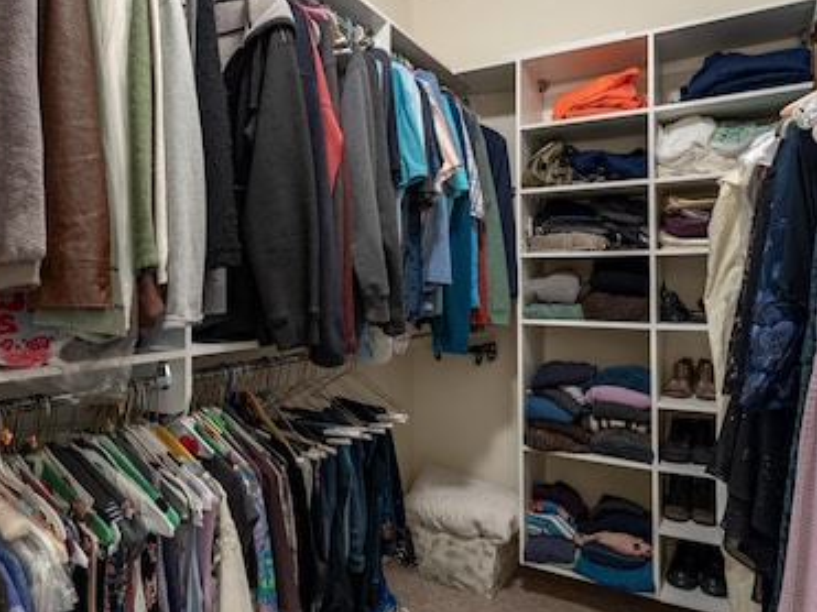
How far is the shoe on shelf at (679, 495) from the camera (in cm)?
201.9
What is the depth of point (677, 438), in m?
1.958
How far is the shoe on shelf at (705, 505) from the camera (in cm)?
197.7
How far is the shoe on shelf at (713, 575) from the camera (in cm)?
197.1
